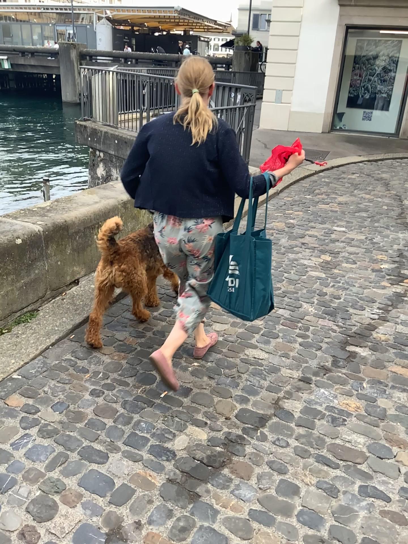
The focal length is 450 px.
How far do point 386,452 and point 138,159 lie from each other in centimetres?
165

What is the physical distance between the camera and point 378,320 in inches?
115

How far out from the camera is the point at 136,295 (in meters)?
2.75

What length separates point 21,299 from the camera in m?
2.83

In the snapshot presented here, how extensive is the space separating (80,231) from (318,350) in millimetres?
1817

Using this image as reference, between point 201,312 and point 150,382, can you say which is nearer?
point 150,382

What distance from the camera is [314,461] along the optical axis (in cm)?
187

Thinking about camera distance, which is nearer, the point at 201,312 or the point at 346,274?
the point at 201,312

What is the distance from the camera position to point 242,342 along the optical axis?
267 centimetres

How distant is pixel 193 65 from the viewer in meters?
1.86

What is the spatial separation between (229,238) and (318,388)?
36.5 inches

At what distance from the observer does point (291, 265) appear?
3.76 meters

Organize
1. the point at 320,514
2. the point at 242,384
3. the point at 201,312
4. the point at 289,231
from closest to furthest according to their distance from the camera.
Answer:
the point at 320,514, the point at 242,384, the point at 201,312, the point at 289,231

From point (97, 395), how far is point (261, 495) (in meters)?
0.94

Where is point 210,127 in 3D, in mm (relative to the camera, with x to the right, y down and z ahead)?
(30, -584, 1905)

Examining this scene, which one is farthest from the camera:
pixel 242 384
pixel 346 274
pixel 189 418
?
pixel 346 274

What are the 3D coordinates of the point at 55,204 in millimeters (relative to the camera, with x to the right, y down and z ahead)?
(-1027, -431, 3139)

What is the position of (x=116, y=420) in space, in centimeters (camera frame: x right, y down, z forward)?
(-40, 71, 208)

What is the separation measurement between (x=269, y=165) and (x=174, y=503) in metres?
1.43

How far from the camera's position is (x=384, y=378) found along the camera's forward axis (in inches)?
93.4

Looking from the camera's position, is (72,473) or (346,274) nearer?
(72,473)

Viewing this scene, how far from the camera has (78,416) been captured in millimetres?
2102

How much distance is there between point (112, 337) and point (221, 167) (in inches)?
51.5
